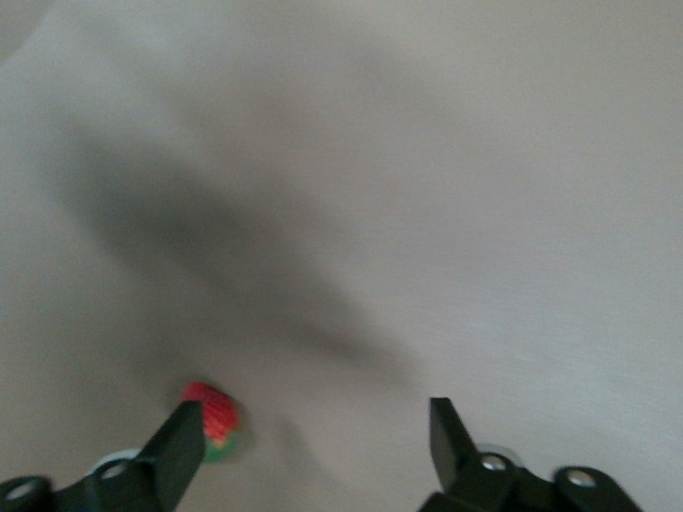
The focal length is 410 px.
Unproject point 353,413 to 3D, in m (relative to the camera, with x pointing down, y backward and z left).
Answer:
(0.077, -0.203, -0.005)

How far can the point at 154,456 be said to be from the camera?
0.115 m

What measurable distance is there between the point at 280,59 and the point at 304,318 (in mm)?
135

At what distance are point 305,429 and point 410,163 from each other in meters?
0.142

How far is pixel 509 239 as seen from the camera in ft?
0.661

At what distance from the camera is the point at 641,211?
0.198 metres

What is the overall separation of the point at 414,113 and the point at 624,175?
0.107 metres

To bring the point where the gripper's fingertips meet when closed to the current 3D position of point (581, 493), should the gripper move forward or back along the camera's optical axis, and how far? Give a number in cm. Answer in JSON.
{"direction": "back", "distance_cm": 7.2}

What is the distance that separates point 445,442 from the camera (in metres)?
0.122

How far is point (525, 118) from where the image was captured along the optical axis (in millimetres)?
203

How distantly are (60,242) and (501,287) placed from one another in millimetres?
230

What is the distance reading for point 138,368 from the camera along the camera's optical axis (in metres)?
0.211

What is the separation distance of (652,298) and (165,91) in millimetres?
267

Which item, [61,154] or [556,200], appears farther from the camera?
[61,154]

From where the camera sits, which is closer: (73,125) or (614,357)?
(614,357)

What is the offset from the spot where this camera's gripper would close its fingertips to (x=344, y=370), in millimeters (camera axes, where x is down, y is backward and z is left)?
(-4, -40, -11)

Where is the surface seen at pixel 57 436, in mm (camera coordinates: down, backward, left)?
(93, -212, 149)

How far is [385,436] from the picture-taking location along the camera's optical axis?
0.201m

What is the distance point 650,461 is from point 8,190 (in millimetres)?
354

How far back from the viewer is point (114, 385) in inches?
8.32

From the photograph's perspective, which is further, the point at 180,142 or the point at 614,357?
the point at 180,142

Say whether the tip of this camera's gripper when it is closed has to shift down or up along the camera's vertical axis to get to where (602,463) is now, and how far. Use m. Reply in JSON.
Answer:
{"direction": "down", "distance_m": 0.037}

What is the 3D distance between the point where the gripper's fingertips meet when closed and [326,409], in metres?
0.043

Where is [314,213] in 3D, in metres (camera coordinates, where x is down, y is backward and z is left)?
(-0.022, -0.209, 0.015)

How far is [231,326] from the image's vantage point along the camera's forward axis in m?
0.209
